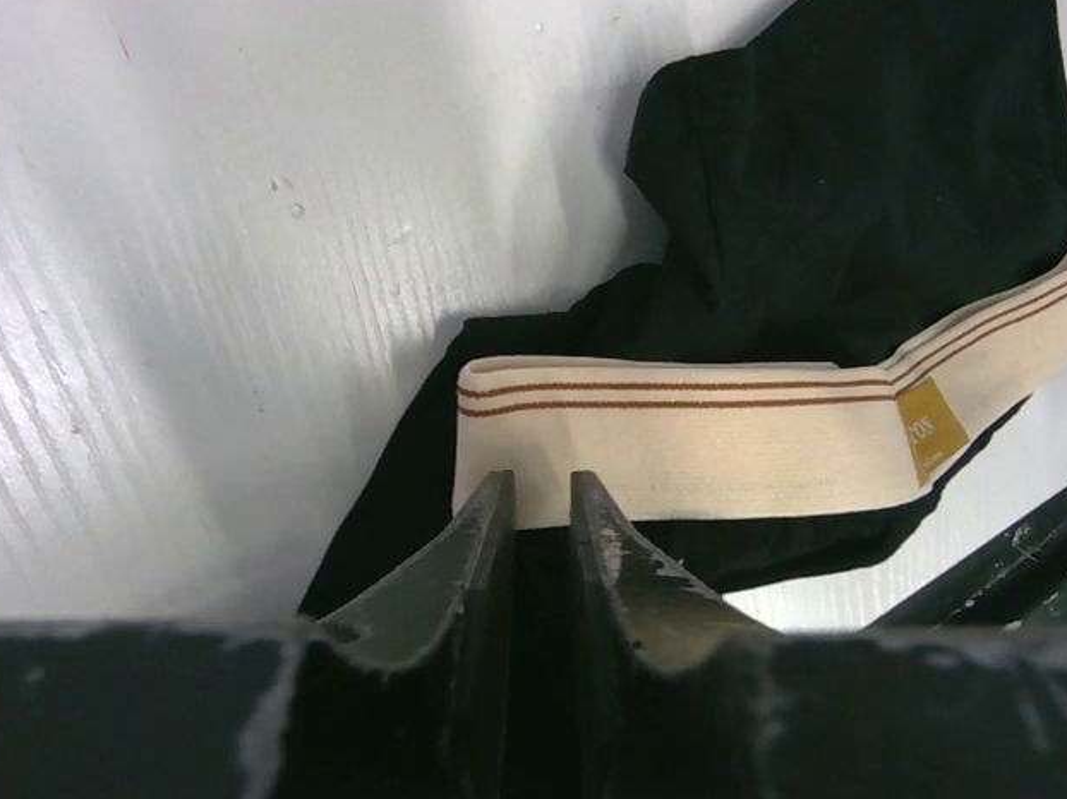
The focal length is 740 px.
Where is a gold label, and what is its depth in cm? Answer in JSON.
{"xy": [930, 420], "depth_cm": 22.3}
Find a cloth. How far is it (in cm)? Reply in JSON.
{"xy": [849, 167], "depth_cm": 18.4}
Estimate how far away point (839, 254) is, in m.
0.186
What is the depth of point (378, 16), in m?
0.144
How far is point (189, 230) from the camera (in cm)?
13.6
